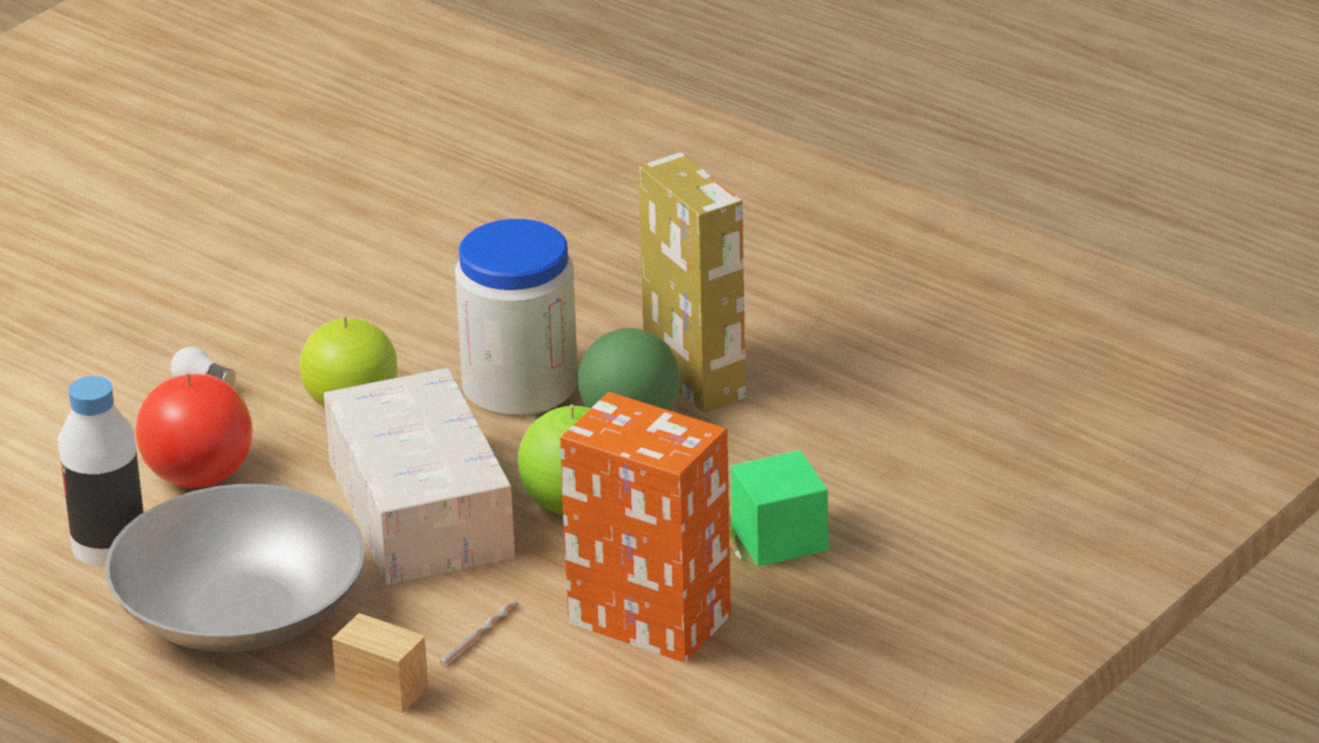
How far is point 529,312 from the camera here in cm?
289.3

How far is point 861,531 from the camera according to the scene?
9.237 feet

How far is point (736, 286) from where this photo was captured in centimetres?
290.2

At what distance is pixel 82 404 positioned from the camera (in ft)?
9.00

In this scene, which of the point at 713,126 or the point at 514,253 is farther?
the point at 713,126

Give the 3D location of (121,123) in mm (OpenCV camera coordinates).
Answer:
(-446, -205, 3326)

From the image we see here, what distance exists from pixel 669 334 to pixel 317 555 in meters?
0.34

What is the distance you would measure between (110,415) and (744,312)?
1.774 feet

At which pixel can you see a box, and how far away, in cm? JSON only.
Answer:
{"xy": [419, 476], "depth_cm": 277.5}

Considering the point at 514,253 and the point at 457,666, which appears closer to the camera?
the point at 457,666

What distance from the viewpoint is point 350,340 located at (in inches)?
114.96

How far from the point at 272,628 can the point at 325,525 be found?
0.452 ft

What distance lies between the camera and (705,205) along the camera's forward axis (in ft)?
9.39

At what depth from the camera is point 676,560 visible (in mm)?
2648

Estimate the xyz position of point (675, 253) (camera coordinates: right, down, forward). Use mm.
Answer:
(12, -85, 2901)

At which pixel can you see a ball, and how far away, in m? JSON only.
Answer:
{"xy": [629, 369], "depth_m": 2.881}

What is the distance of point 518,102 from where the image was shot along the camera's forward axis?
3.34 m

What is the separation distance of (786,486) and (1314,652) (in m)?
1.19

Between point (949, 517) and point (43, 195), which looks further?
point (43, 195)
